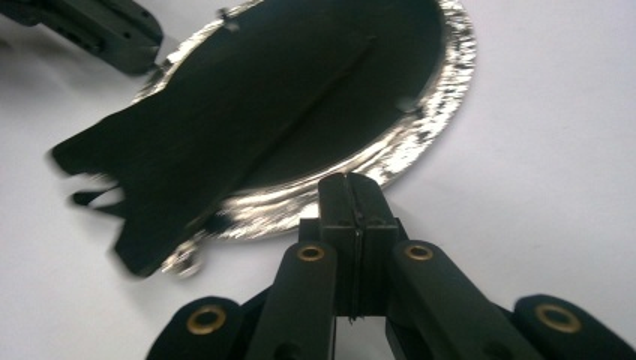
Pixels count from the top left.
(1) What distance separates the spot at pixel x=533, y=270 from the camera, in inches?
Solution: Depth: 4.0 inches.
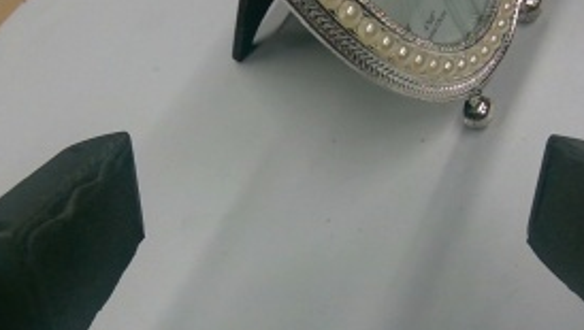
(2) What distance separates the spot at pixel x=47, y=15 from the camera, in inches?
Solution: Depth: 13.2 inches.
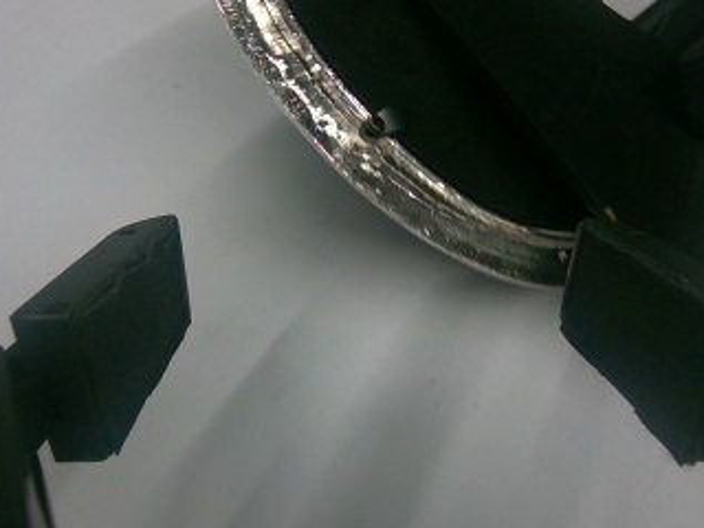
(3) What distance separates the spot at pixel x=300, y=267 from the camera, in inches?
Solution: Depth: 5.7 inches.
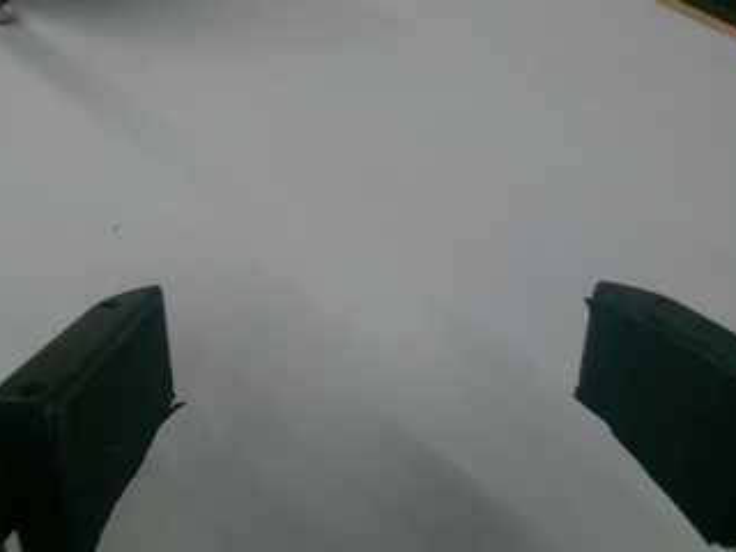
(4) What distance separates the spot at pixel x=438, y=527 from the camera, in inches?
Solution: Depth: 4.4 inches.
